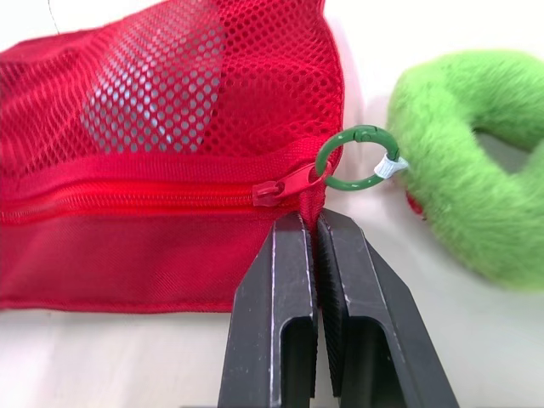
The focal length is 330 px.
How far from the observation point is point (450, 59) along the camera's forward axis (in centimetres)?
10.2

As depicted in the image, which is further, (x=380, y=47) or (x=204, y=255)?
(x=380, y=47)

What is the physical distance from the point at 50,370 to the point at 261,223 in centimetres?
8.7

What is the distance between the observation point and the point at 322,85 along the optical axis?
0.12 m

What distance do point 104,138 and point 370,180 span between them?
0.313 feet

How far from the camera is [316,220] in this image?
89 millimetres

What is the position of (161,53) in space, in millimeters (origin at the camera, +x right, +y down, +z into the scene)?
(-41, -55, 121)

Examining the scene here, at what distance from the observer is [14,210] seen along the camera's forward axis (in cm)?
12.8

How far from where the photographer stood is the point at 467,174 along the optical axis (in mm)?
82

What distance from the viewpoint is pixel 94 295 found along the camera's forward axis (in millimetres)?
108

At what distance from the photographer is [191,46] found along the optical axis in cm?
12.3

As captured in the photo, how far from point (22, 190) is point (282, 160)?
10.6cm

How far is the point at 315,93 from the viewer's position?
113 millimetres

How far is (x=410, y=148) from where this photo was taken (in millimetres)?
92

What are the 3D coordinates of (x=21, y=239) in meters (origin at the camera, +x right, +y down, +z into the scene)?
(-0.095, 0.013, 0.123)

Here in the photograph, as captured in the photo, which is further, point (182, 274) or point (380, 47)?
point (380, 47)

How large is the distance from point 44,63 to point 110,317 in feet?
0.42

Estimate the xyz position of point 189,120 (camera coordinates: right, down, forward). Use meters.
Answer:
(-0.030, -0.029, 0.116)

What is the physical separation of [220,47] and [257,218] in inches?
2.69

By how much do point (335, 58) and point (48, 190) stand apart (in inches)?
4.62
